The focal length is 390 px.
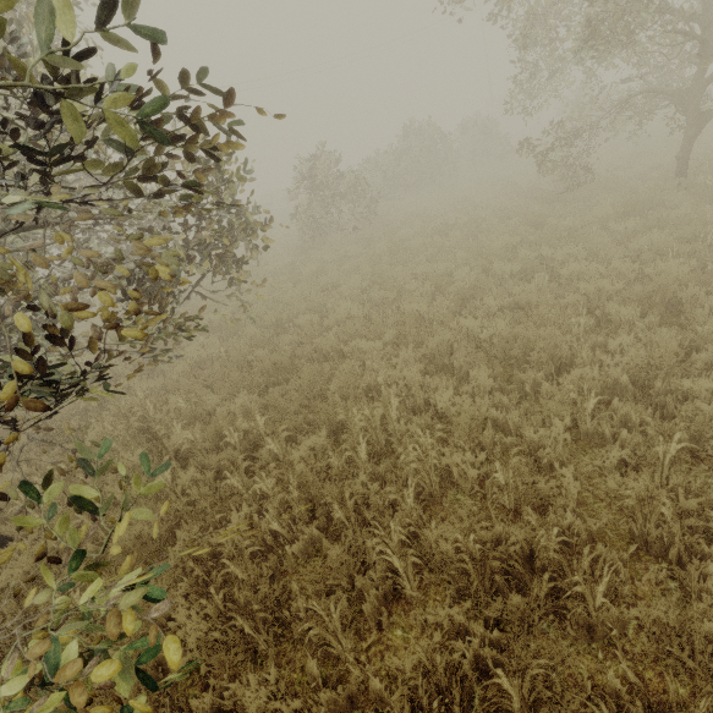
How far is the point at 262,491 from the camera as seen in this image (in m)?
4.60

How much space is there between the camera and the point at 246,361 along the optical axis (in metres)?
8.51

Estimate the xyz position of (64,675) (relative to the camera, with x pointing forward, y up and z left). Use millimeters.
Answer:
(1482, -1175, 1078)

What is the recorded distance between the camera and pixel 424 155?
21078mm

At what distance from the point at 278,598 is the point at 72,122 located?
3.78 meters

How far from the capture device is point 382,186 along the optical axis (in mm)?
20603

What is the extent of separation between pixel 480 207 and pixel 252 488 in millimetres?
12149

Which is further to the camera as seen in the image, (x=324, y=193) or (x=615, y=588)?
(x=324, y=193)

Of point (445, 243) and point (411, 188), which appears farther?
point (411, 188)

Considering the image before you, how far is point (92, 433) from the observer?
21.2 feet

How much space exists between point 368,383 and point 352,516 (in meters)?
2.87

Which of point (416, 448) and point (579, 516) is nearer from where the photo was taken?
point (579, 516)

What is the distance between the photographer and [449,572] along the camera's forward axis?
10.9 ft

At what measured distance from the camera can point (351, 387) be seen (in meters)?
6.02

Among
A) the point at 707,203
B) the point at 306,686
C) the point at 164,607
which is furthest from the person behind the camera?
the point at 707,203

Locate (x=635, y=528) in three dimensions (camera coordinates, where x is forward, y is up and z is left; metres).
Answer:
(3.26, -1.44, -2.34)

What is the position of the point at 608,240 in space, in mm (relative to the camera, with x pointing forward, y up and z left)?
(8412, 2552, -5505)

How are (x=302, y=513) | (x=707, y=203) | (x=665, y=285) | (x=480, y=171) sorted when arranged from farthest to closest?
(x=480, y=171) > (x=707, y=203) > (x=665, y=285) > (x=302, y=513)

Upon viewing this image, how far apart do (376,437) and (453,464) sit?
1.22m

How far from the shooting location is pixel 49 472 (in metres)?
2.20

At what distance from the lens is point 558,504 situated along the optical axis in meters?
3.60

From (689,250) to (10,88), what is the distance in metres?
8.69

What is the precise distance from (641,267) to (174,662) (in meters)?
8.13
